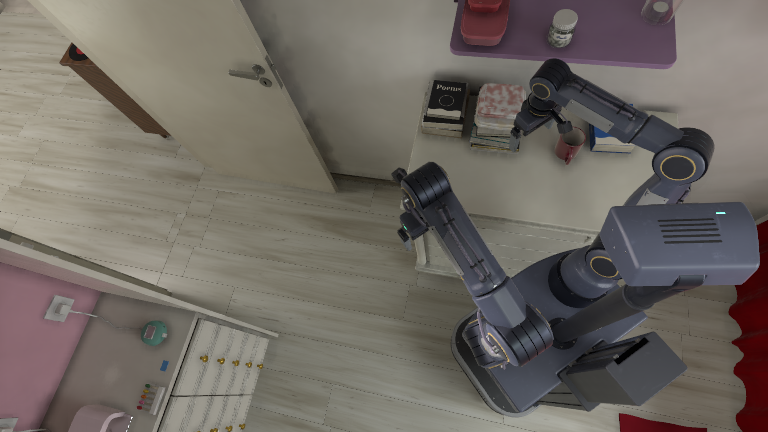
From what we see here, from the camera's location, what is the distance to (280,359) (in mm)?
2232

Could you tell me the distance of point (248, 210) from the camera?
2.61 meters

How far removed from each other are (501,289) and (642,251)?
0.22 m

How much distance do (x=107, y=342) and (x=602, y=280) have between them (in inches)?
67.30

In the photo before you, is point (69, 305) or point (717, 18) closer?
point (717, 18)

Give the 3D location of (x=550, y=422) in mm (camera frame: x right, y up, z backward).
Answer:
(778, -965, -1959)

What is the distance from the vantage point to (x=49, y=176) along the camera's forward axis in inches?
114.90

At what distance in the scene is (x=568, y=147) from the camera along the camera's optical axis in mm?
1383

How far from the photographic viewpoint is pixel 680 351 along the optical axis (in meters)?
2.00

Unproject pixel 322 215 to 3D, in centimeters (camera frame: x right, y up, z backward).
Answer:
(-37.1, 0.3, -252.6)

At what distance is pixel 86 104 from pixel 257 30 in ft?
7.75

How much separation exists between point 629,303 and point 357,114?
57.74 inches

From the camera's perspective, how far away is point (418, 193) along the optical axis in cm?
70.7

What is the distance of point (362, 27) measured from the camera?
1440 mm

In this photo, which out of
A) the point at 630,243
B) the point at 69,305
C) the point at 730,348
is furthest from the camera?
the point at 730,348

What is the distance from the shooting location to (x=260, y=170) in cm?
250.6

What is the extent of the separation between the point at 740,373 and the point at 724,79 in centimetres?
133.8

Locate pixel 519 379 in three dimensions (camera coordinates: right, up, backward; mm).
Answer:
(381, -460, -1179)

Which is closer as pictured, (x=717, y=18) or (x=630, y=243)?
(x=630, y=243)

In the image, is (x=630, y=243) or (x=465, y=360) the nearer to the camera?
(x=630, y=243)

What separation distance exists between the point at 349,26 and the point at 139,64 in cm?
95.1

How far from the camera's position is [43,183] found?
290.2cm

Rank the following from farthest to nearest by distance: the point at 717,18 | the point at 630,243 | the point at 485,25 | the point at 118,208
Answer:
the point at 118,208 > the point at 717,18 > the point at 485,25 > the point at 630,243
